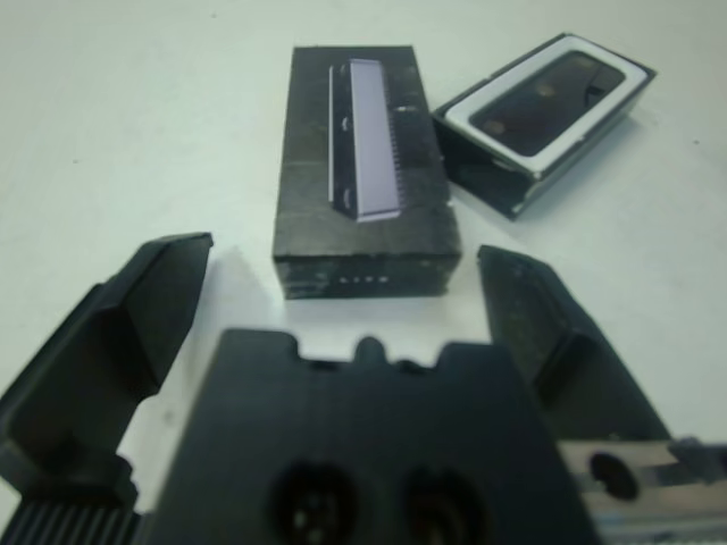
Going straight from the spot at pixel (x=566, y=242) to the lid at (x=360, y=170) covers 3 inches.
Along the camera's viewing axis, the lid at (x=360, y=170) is 4 inches out.
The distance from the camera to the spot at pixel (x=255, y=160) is 6 inches.
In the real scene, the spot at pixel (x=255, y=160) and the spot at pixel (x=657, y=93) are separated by 8 inches, point to point.
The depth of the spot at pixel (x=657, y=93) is 7 inches.
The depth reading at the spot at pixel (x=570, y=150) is 5 inches.
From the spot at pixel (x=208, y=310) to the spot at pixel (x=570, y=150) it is 5 inches.
